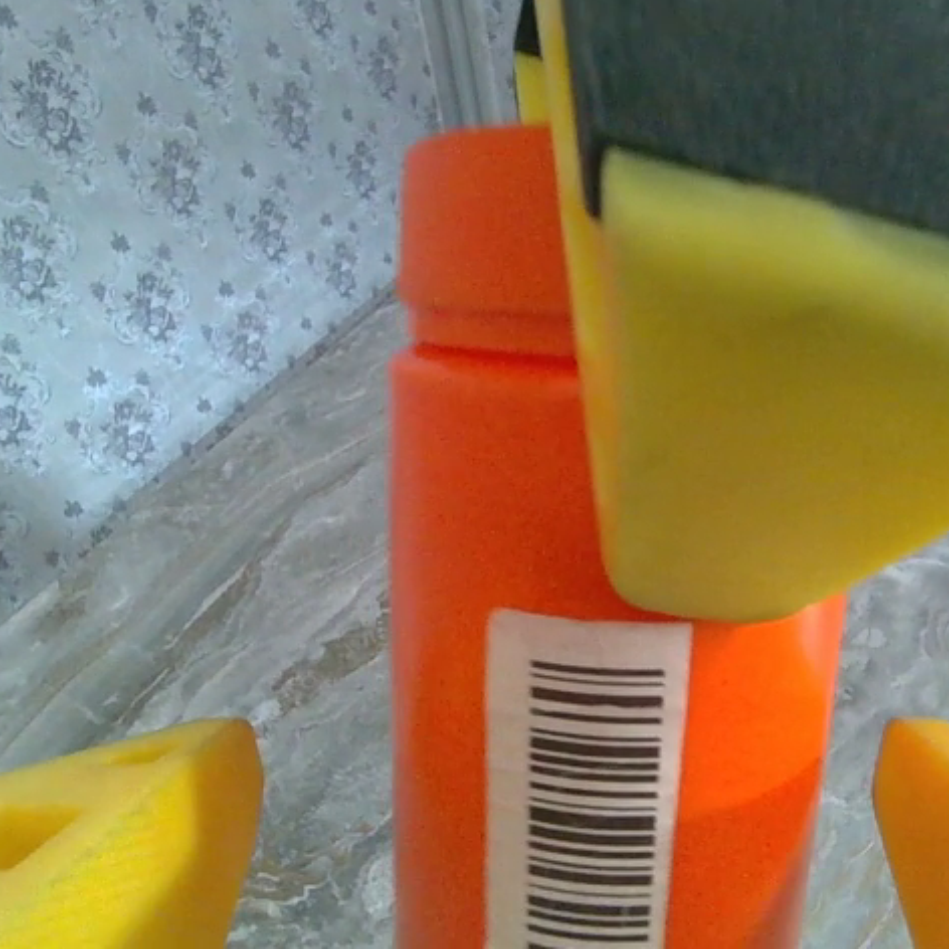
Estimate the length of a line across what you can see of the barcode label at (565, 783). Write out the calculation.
Actual span ≈ 1.7 cm
Edges: (489, 779), (676, 789)
Span in the image = √((676 - 489)² + (789 - 779)²) = 187 px
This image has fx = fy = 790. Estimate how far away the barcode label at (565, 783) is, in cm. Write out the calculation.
Distance = focal length · actual span / span in the image = 790 · 1.7 / 187 = 7.2 cm
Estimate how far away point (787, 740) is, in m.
0.08
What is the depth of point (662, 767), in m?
0.07
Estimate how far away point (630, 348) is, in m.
0.04
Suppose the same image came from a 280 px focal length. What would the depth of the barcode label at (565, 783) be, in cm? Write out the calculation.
Distance = focal length · actual span / span in the image = 280 · 1.7 / 187 = 2.5 cm
